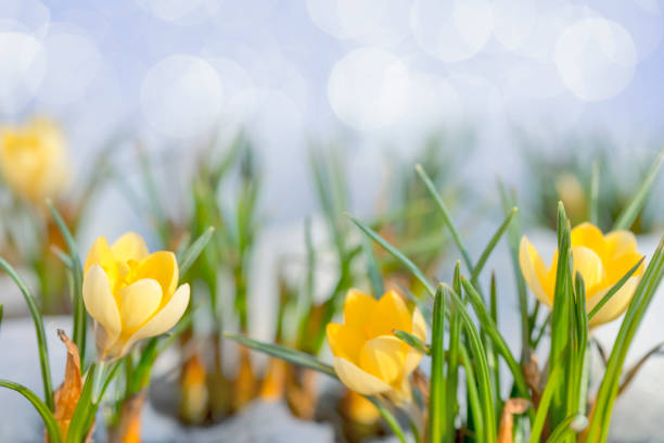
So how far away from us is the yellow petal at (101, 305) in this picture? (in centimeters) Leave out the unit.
27.7
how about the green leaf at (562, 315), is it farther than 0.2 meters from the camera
Yes
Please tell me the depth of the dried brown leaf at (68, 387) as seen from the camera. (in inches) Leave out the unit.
11.7
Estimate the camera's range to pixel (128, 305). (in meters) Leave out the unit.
0.281
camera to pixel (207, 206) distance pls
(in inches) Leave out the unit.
16.8
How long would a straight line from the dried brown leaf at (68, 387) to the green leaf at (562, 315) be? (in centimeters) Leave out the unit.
15.8
